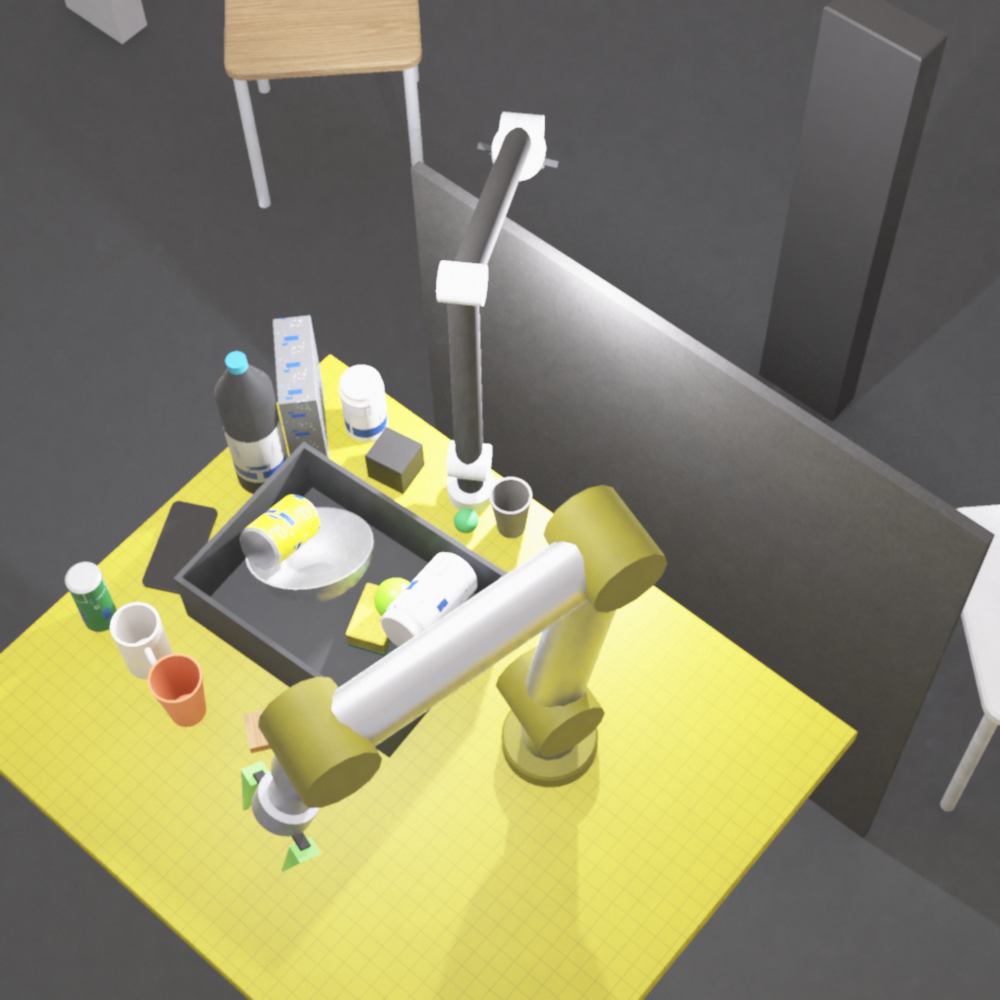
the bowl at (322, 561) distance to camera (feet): 9.1
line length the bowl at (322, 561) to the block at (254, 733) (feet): 1.0
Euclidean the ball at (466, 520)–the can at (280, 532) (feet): 1.0
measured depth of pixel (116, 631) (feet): 8.7
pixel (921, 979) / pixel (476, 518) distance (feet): 4.3
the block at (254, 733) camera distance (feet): 8.7
